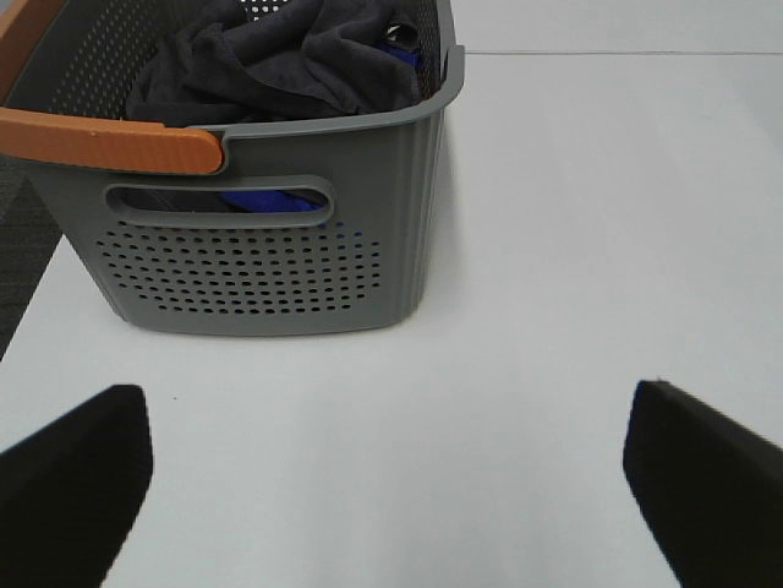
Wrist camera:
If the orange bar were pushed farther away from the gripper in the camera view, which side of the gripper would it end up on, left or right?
left
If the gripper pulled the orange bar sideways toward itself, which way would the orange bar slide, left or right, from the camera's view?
right
